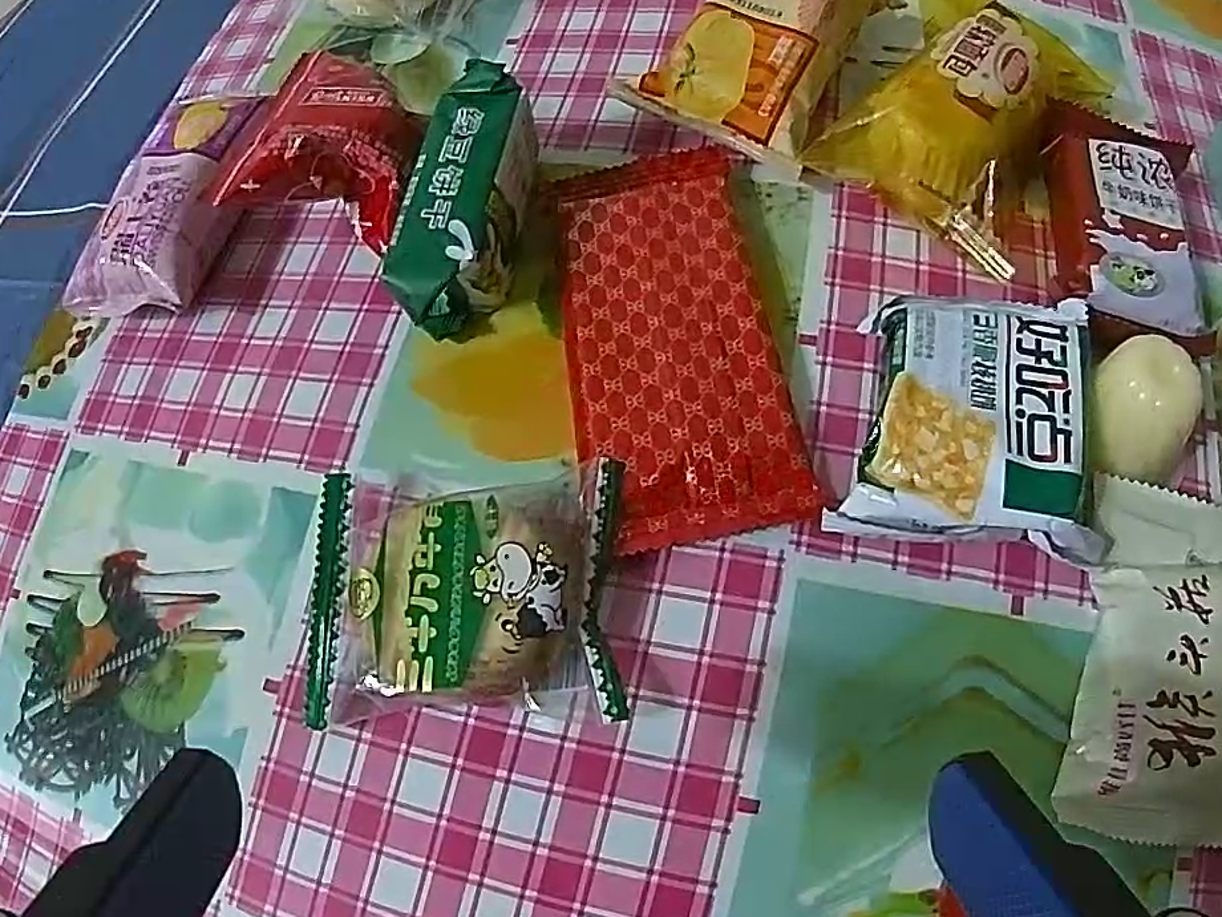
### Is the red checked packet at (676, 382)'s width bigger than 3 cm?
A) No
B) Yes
B) Yes

